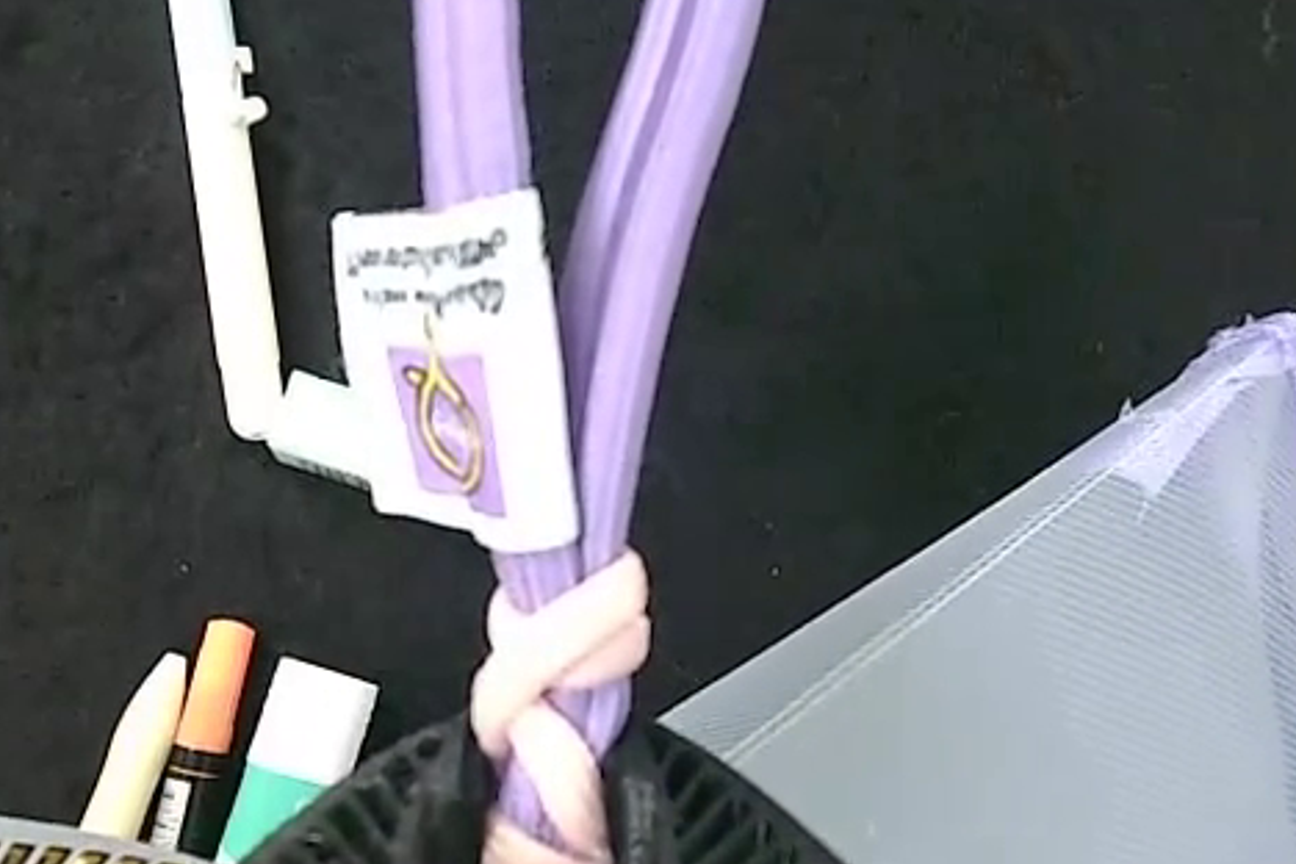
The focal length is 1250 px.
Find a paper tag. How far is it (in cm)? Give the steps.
Pixel: (447, 294)
Edges: (434, 213), (474, 535)
Apparent span = sqrt((474 - 434)**2 + (535 - 213)**2) = 324 px
Real span ~ 2.7 cm
Distance from the camera = focal length * real span / apparent span = 1250 * 2.7 / 324 = 10.4 cm
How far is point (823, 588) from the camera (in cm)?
26.9
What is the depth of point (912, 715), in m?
0.25
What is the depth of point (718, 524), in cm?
26.8
